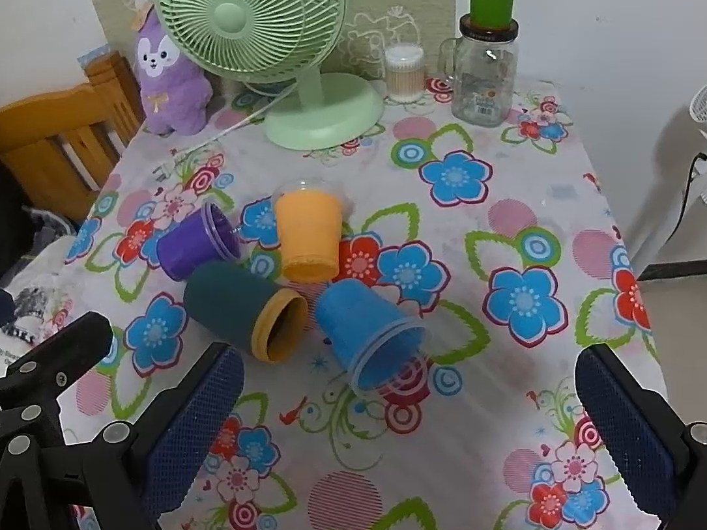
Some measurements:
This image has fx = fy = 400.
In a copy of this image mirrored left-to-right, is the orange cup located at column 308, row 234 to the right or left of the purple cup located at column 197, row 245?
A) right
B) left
B
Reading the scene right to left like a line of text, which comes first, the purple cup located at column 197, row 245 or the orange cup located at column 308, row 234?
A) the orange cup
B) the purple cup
A
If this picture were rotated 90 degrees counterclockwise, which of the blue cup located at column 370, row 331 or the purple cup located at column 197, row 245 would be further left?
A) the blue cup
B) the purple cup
B
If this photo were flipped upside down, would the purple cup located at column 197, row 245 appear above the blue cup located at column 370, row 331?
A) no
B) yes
A
